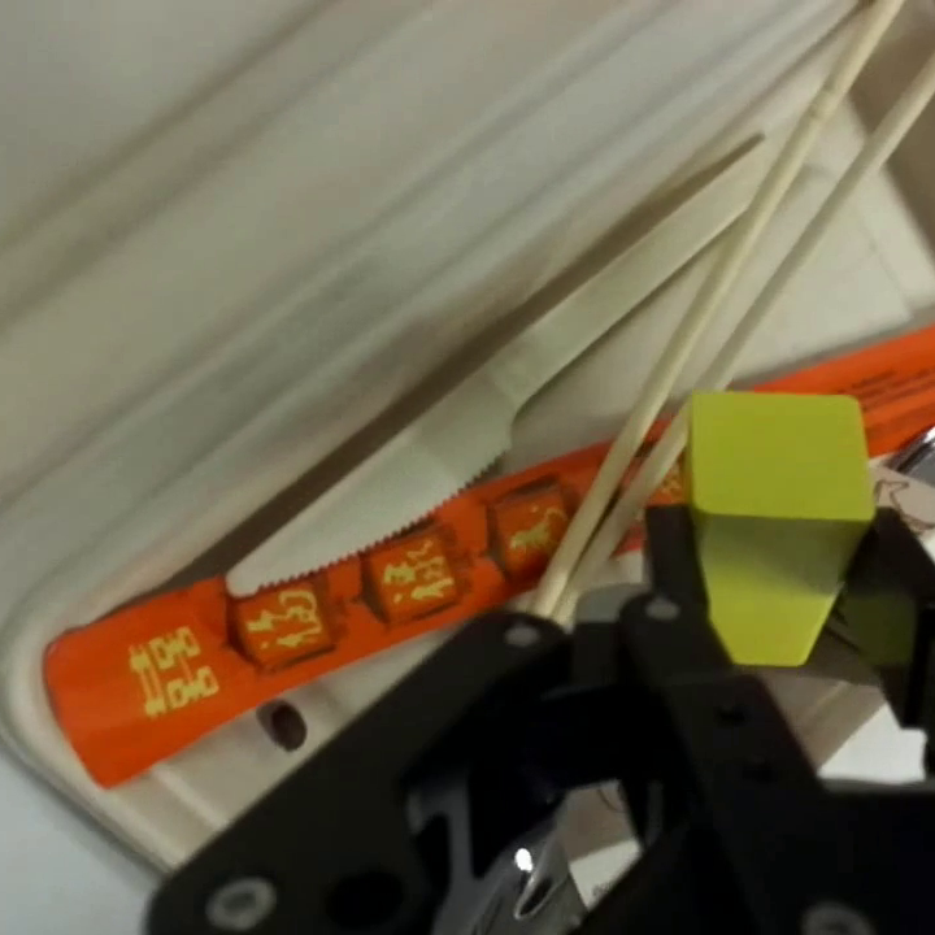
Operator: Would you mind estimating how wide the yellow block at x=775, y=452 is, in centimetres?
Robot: 2.8cm.
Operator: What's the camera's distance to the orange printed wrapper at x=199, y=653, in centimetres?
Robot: 18.4cm.
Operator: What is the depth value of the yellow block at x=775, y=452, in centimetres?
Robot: 16.2cm.
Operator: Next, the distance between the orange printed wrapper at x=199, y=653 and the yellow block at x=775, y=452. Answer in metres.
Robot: 0.116m.
